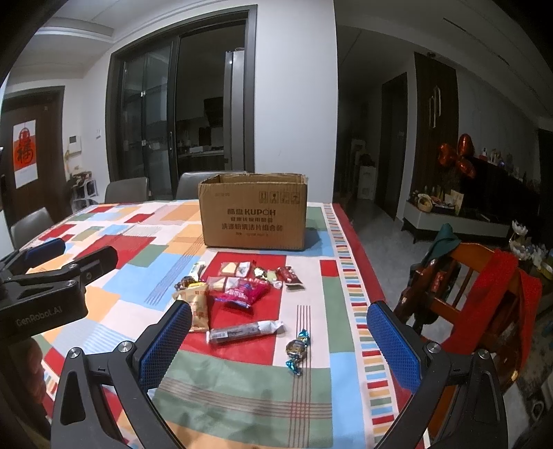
Query: Quick one: how much further out is the surface at column 371, row 145 than the surface at column 156, row 366 (centimeters)?
Result: Close to 324.0 centimetres.
Query: Which sits closer to the camera, the surface at column 293, row 74 or the surface at column 316, row 307, in this frame?
Result: That would be the surface at column 316, row 307.
Query: Camera distance of the surface at column 323, row 348 (centimeters)?
Result: Approximately 25.3 centimetres.
Query: Does the surface at column 382, row 295 sit beyond the 16 centimetres mark from the camera?
Result: Yes
